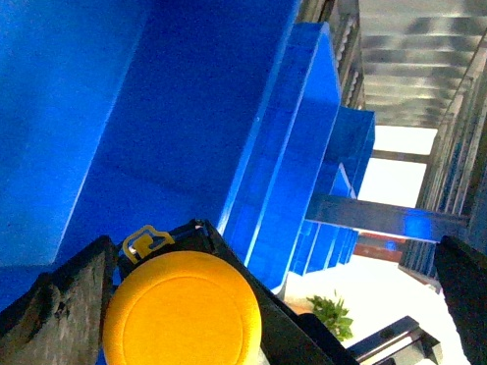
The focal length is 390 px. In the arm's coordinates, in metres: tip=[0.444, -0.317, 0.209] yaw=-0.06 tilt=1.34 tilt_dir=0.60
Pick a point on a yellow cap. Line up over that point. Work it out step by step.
Yellow cap: at (181, 319)
Where the gripper would land: (201, 240)
Offset right in the picture ≈ -0.006 m
Offset up in the picture ≈ -0.019 m
Picture right, in the arm's axes = (cos(yaw), sin(yaw)) = (cos(-0.06), sin(-0.06)) = (0.998, -0.060)
Picture up, in the arm's axes = (-sin(yaw), cos(yaw)) = (0.060, 0.998)
Move = offset right · picture right + offset up · picture up = -0.006 · (0.998, -0.060) + (-0.019) · (0.060, 0.998) = (-0.007, -0.019) m
New position = tip + move = (0.444, -0.317) + (-0.007, -0.019) = (0.437, -0.336) m
Distance to move = √((-0.007)² + (-0.019)²) = 0.02025 m
Already lined up (within 0.02 m)? 0.02025 ≥ 0.02, so no
